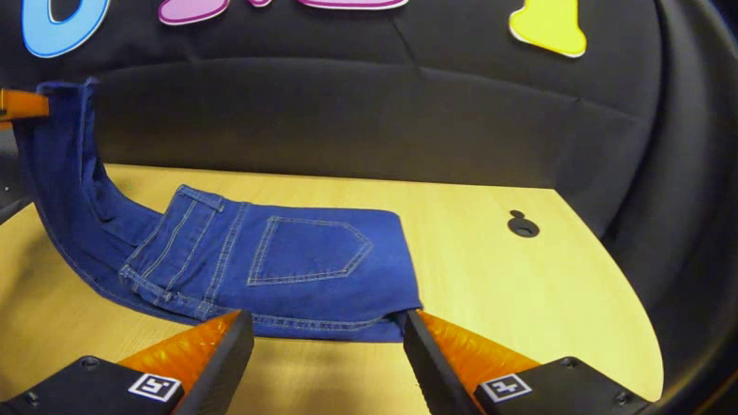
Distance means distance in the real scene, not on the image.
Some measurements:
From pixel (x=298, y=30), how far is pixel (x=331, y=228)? 311mm
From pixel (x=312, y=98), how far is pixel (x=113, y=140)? 476mm
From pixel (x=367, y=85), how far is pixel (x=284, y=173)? 245mm
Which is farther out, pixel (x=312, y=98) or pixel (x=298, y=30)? pixel (x=312, y=98)
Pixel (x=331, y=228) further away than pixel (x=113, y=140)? no
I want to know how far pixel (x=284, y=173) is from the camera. 541mm
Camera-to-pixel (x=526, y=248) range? 384mm
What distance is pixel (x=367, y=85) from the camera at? 407mm
